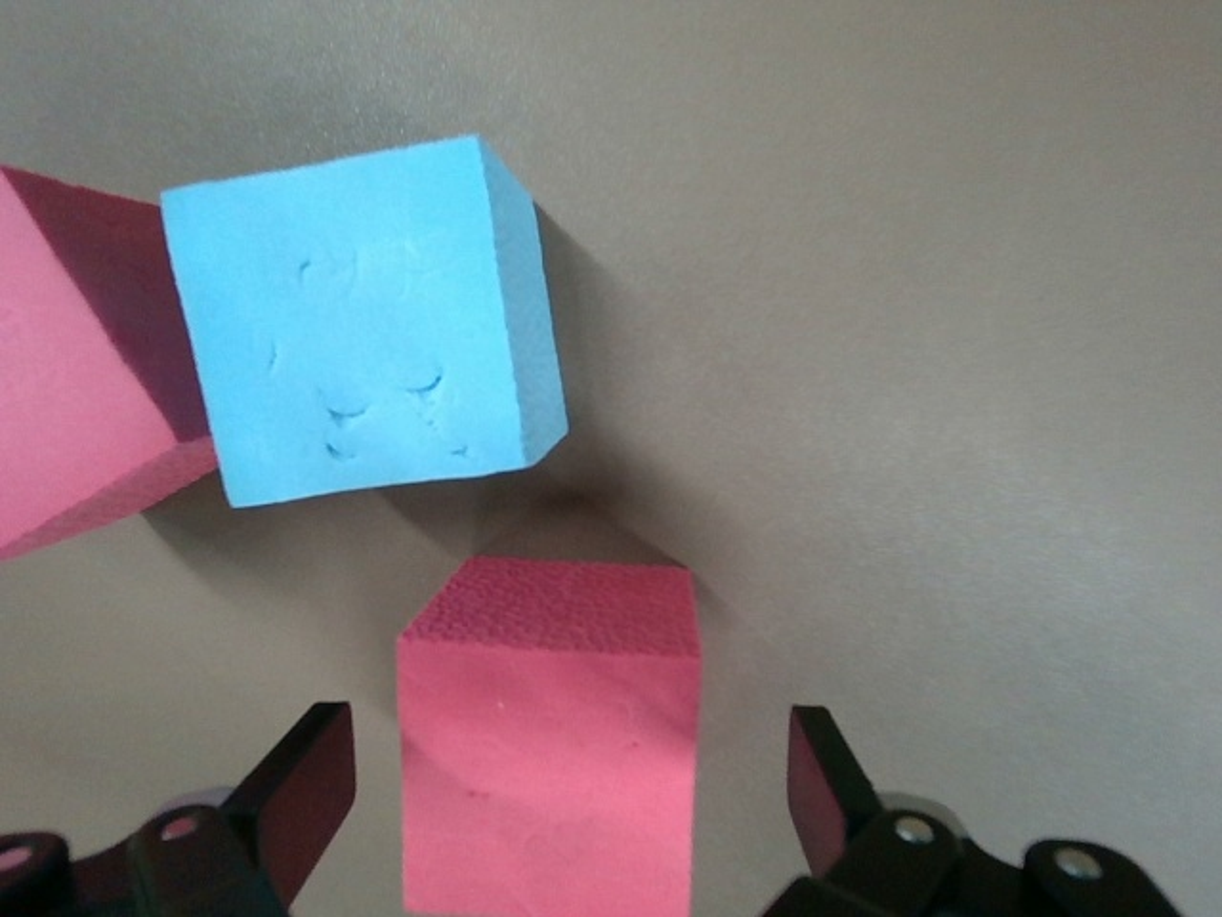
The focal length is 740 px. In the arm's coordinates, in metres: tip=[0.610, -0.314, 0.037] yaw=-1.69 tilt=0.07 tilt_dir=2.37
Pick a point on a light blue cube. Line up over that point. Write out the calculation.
Light blue cube: pixel (367, 310)
Spot straight below the gripper: (570, 746)
Gap right in the image ≈ -0.033 m
Gap up in the image ≈ 0.095 m
Image right, in the arm's axes = (cos(yaw), sin(yaw)) = (cos(-1.69), sin(-1.69)) = (-0.119, -0.993)
Image up, in the arm's axes = (-sin(yaw), cos(yaw)) = (0.993, -0.119)
Move = gap right × image right + gap up × image up = -0.033 × (-0.119, -0.993) + 0.095 × (0.993, -0.119) = (0.098, 0.021) m
Target = tip + move = (0.610, -0.314) + (0.098, 0.021) = (0.708, -0.293) m
Length of the move = √(0.098² + 0.021²) = 0.100 m
Lined up already (within 0.02 m)? 0.100 ≥ 0.02, so no
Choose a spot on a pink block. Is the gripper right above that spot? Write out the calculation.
Pink block: pixel (548, 673)
Spot straight below the gripper: (570, 746)
Gap right in the image ≈ -0.001 m
Gap up in the image ≈ 0.025 m
Image right, in the arm's axes = (cos(yaw), sin(yaw)) = (cos(-1.69), sin(-1.69)) = (-0.119, -0.993)
Image up, in the arm's axes = (-sin(yaw), cos(yaw)) = (0.993, -0.119)
Move = gap right × image right + gap up × image up = -0.001 × (-0.119, -0.993) + 0.025 × (0.993, -0.119) = (0.025, -0.002) m
Target = tip + move = (0.610, -0.314) + (0.025, -0.002) = (0.635, -0.316) m
Length of the move = √(0.025² + (-0.002)²) = 0.025 m
Lined up (within 0.02 m)? 0.025 ≥ 0.02, so no
